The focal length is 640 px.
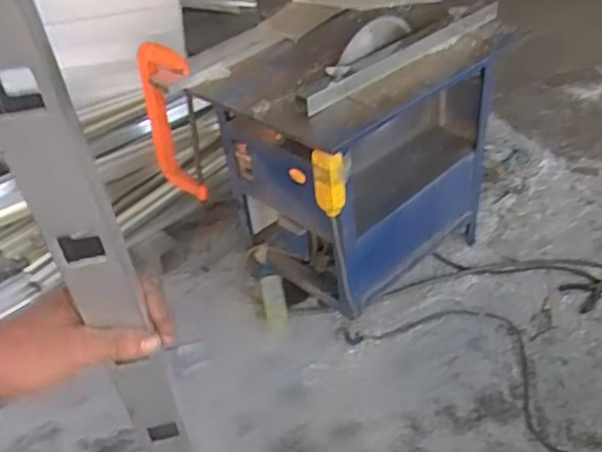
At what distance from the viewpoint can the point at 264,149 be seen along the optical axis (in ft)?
4.453

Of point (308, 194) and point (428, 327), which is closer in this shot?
point (308, 194)

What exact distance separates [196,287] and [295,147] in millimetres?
620

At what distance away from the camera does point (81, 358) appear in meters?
0.463

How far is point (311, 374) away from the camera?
4.873 feet

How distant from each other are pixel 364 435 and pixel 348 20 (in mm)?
891

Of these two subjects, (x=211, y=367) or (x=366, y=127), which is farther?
(x=211, y=367)

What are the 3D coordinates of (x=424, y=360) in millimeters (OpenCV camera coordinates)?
(291, 316, 1501)

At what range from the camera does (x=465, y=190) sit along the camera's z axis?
157.6 centimetres

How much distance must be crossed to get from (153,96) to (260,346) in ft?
2.106

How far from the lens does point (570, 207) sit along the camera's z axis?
1.820m

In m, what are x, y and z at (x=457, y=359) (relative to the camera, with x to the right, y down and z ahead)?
(0.368, 0.313, 1.492)

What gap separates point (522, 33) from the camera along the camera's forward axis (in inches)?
54.38

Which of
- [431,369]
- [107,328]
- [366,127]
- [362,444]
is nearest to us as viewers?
[107,328]

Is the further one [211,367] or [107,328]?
[211,367]

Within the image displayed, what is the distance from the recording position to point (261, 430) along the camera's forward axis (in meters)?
1.379

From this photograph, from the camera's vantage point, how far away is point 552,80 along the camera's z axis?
2.314m

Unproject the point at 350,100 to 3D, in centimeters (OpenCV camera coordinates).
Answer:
(9.2, -23.4, 118.5)

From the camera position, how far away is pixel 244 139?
1.389 metres

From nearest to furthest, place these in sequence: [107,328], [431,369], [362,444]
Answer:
[107,328]
[362,444]
[431,369]

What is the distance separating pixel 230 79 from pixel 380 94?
1.036 ft

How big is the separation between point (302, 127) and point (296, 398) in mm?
619

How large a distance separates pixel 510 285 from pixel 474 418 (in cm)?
40.1
